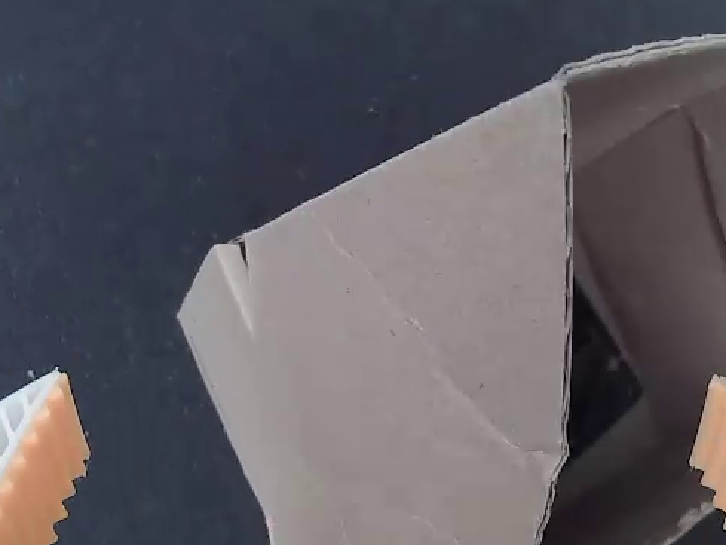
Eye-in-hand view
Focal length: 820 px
The range from the camera to the point at x=428, y=86 is 336 millimetres.
As for the point at x=238, y=434 and the point at x=18, y=486, the farther away is the point at x=238, y=434.
The camera depth at the point at x=717, y=12 is 424 millimetres.
From the look of it, the point at x=195, y=438 is 266 millimetres from the camera.
The distance from the point at x=232, y=155 to the point at x=195, y=438 is 105 millimetres.
Along the camera's viewing axis, the point at x=232, y=155 is 299 millimetres out.
The range from the camera to the point at x=42, y=242 is 265 millimetres.
